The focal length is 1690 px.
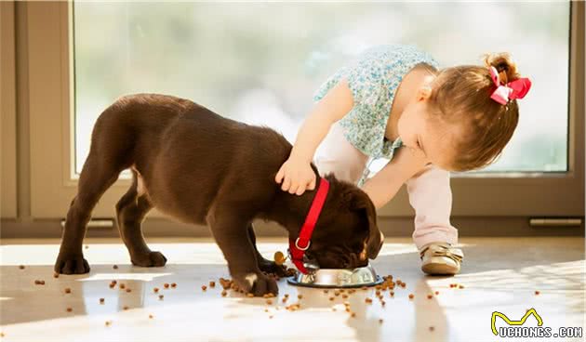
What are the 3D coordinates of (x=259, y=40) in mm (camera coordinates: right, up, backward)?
(-145, 572, -7391)

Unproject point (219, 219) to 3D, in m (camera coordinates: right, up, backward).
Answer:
(-0.20, -0.13, -4.58)

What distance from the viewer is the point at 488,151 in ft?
15.1

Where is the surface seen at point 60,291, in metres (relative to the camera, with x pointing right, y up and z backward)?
(-0.62, -0.32, -4.52)

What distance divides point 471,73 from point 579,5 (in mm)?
2796

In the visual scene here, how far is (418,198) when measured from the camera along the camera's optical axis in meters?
5.73

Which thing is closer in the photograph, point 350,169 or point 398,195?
point 350,169

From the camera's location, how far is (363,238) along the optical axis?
4.67 metres

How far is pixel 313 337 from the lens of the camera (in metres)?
3.48

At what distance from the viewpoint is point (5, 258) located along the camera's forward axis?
584cm

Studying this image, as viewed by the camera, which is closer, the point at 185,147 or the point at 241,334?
the point at 241,334

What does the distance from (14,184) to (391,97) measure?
2.37 metres

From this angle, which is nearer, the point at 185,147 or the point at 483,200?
the point at 185,147

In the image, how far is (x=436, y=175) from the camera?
571 centimetres

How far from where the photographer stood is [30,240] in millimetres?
6988

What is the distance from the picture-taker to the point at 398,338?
11.4ft

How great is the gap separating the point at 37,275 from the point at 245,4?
2581 millimetres

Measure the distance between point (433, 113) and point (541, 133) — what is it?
2.90 metres

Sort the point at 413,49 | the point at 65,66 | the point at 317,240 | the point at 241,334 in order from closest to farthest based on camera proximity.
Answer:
1. the point at 241,334
2. the point at 317,240
3. the point at 413,49
4. the point at 65,66

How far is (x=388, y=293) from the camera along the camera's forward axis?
178 inches

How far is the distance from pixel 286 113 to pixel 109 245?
1163 millimetres

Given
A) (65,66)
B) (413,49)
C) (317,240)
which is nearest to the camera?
(317,240)

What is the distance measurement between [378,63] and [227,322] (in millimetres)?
1804
